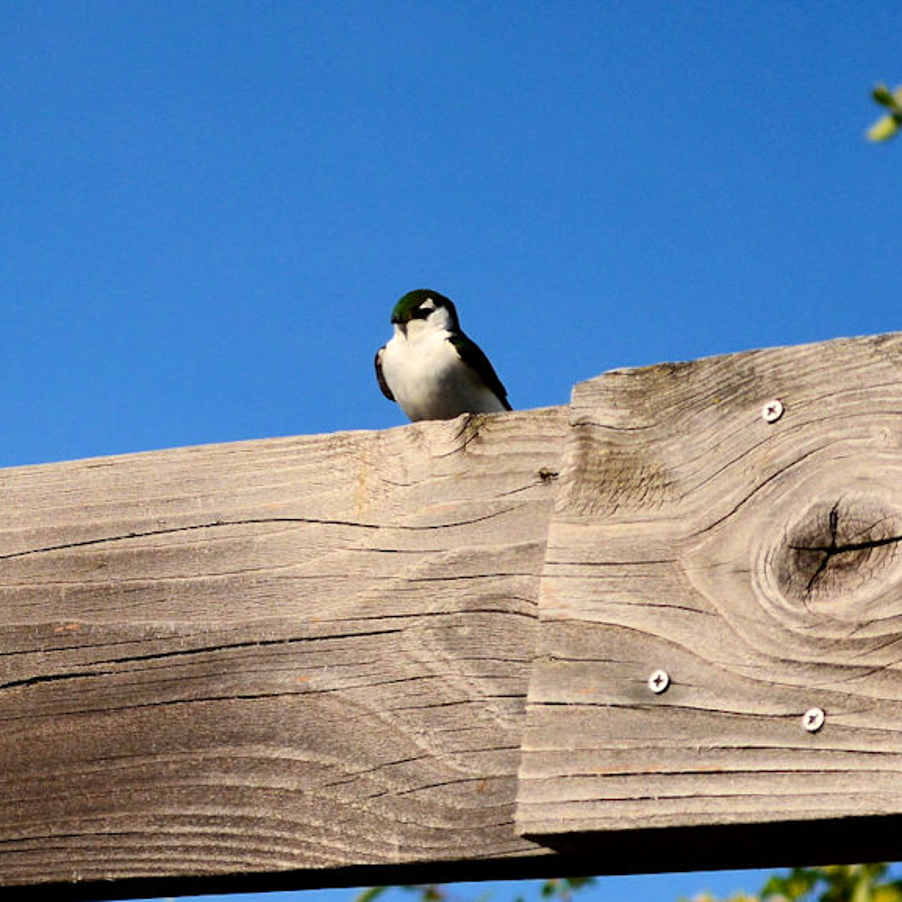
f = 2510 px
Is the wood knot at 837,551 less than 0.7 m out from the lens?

no

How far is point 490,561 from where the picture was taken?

~1.66 m

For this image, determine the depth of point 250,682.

~1.69 m

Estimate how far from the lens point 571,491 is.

~1.62 m

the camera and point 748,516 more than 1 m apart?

yes

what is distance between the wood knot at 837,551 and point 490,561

~0.27 m

